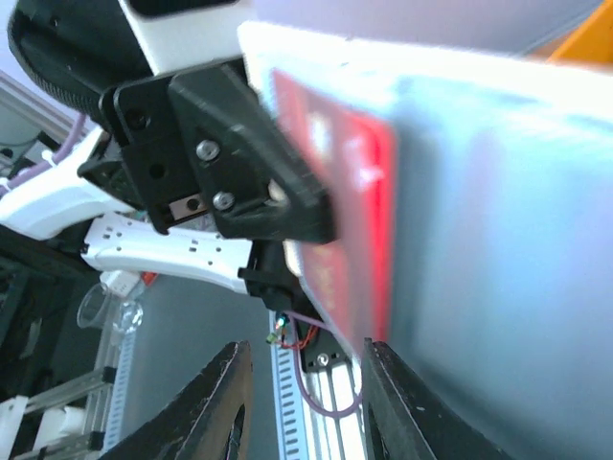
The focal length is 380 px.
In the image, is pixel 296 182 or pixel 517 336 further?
pixel 296 182

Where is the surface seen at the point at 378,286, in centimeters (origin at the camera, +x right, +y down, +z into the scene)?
(1.8, 1.4, 8.9)

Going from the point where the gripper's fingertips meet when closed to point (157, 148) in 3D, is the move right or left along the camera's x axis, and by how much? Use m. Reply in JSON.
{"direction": "left", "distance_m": 0.058}

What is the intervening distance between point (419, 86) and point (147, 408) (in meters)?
0.723

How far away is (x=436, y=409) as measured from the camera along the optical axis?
61mm

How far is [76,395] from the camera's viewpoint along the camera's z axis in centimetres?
74.1

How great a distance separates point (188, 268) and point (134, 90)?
1.060 feet

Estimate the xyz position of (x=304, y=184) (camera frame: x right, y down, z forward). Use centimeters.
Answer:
(0.0, -1.1, 9.5)

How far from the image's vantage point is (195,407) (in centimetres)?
6.2

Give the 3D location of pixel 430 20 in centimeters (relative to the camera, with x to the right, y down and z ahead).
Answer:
(18.9, -30.8, 55.7)

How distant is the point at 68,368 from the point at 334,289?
9.564ft

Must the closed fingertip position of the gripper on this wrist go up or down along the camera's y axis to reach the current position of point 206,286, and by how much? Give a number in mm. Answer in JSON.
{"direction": "down", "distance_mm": 76}

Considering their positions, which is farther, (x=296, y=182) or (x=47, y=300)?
(x=47, y=300)

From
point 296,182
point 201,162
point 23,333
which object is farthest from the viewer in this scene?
point 23,333

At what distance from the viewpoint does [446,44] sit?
23.07 inches

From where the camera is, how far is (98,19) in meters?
0.178

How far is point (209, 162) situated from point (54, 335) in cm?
328.6

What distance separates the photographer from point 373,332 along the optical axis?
0.330 feet

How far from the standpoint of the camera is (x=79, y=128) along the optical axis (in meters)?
0.293

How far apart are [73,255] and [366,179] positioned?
45.1 cm

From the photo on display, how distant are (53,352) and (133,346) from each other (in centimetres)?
248.7

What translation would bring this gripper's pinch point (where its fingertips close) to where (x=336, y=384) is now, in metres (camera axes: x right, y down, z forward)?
(0.040, 0.161, 0.369)

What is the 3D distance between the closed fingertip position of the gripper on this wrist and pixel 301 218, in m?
0.037

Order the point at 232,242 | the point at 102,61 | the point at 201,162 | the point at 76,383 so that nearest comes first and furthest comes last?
the point at 201,162 < the point at 102,61 < the point at 232,242 < the point at 76,383

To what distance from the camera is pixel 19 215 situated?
0.362 meters

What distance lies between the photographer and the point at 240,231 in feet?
0.467
